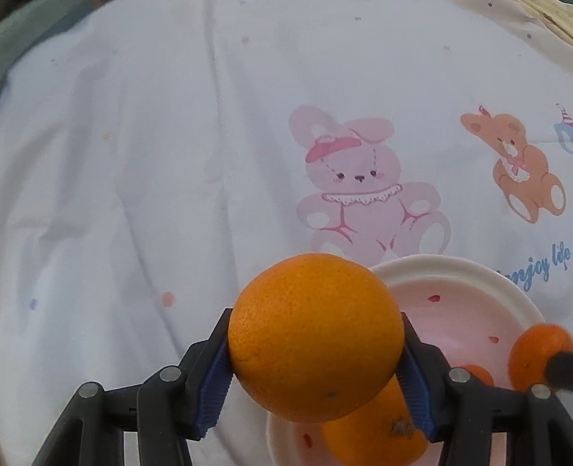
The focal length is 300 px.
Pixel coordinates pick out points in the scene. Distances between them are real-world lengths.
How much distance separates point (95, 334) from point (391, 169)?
25.3cm

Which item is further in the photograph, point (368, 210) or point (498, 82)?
point (498, 82)

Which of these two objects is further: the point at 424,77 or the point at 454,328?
the point at 424,77

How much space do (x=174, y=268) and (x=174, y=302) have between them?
23 millimetres

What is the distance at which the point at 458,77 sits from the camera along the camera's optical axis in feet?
0.89

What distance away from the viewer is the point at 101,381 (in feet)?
0.48

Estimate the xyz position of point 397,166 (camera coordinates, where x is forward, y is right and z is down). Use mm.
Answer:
(225, 89, -55)

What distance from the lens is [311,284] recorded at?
8.4cm

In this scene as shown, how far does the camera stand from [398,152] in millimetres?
230

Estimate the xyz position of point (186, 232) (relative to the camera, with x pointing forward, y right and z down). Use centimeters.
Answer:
(20.1, -7.1, 0.0)

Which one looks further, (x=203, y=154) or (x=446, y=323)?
(x=203, y=154)

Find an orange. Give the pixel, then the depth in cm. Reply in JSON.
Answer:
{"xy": [315, 339], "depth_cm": 7.7}

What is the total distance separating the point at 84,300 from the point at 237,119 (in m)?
0.19

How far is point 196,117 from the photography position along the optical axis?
0.25 metres

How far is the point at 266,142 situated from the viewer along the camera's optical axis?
237 mm

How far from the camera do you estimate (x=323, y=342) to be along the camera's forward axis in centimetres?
7.7

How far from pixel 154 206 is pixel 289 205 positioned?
104mm

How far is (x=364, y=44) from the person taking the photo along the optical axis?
303mm

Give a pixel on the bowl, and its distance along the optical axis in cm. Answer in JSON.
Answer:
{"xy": [471, 270], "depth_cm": 16.8}
